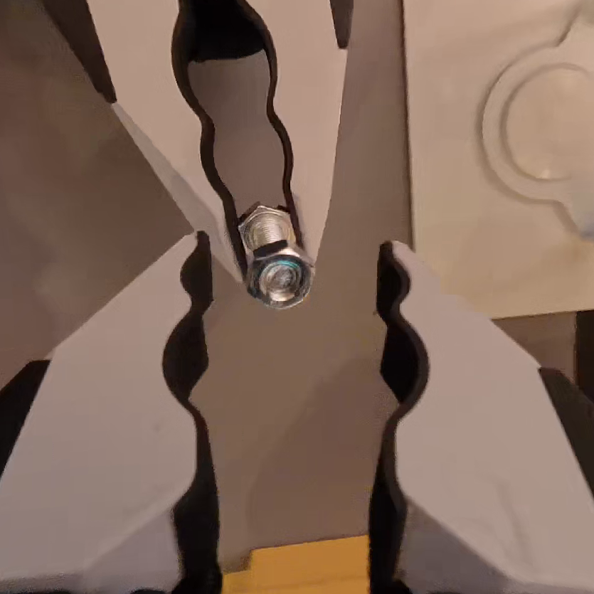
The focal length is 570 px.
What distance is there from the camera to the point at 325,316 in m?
0.360

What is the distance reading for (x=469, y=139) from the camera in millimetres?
342

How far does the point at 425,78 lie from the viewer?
335mm

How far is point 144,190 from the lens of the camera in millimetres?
340

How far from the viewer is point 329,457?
375mm

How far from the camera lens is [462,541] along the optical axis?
0.066m

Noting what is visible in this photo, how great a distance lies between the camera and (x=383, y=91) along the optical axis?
0.339 meters

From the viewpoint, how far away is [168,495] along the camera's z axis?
71 millimetres
